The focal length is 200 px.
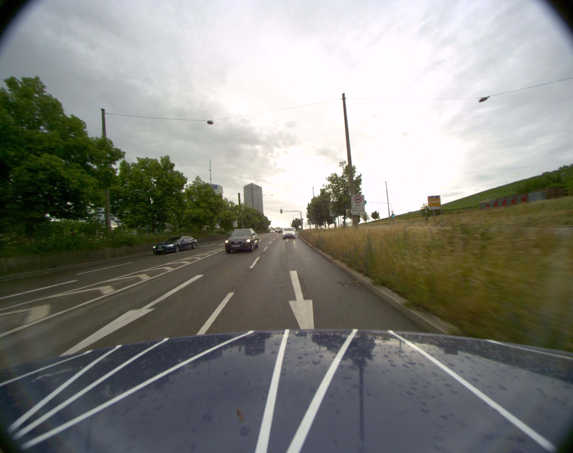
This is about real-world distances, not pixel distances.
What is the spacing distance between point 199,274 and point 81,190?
9616 millimetres

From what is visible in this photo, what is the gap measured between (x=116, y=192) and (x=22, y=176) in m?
10.0

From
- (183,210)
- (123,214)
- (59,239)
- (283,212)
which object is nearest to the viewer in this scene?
(59,239)

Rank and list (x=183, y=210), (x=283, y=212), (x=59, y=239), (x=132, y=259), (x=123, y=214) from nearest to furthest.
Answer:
(x=59, y=239)
(x=132, y=259)
(x=123, y=214)
(x=183, y=210)
(x=283, y=212)

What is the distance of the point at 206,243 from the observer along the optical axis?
2847cm

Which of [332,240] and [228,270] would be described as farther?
[332,240]

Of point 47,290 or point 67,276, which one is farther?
point 67,276

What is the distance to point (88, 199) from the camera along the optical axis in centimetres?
1288

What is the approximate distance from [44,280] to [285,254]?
36.3ft

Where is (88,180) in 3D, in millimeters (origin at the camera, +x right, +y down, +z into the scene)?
(-11539, -2821, 11684)

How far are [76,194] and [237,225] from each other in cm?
3838

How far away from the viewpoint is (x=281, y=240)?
2538 centimetres

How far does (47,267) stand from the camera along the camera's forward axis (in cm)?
1107

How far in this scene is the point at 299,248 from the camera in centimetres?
1547

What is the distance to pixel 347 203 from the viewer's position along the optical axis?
21.2 meters

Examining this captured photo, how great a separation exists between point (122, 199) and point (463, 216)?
2154 inches

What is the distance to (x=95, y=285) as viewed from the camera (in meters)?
6.96

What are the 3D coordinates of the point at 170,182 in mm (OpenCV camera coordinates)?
(-12661, -5021, 21701)

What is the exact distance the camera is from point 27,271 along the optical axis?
10.3 meters

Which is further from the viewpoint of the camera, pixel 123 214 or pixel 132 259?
pixel 123 214

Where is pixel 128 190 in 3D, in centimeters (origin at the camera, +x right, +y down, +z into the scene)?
(-1520, -359, 1918)

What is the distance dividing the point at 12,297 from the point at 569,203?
50640 millimetres

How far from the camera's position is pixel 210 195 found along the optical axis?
1219 inches
